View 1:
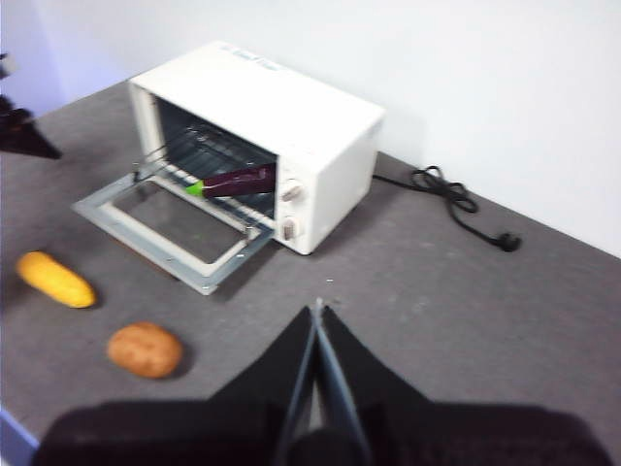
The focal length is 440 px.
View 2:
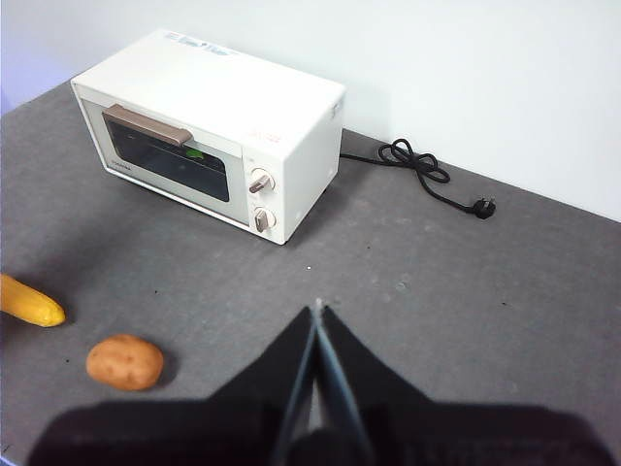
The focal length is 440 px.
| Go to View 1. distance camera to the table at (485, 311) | 71 centimetres |
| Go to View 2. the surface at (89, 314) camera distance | 62 centimetres |
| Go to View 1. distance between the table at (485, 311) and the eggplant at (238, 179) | 45 centimetres |
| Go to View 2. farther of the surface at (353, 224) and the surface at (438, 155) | the surface at (438, 155) |
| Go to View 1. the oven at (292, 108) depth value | 68 centimetres |
